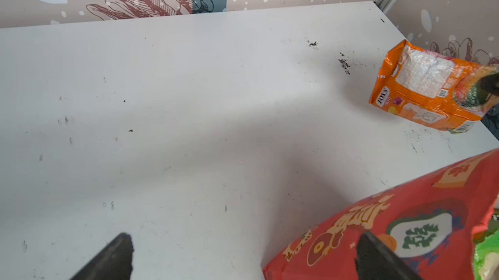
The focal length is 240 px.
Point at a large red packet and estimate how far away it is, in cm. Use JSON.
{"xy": [425, 217], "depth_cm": 17.8}
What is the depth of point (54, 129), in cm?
37.2
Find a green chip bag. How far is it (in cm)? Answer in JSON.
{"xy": [492, 241], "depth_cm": 21.3}
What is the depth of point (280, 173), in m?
0.414
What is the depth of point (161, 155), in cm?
38.7
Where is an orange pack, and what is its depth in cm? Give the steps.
Pixel: (427, 89)
Edges: (426, 125), (447, 57)
Span in the image = sqrt((447 - 426)^2 + (125 - 57)^2) = 71 px
Real span ≈ 10.7 cm
Depth = focal length * real span / span in the image = 240 * 10.7 / 71 = 36.2 cm
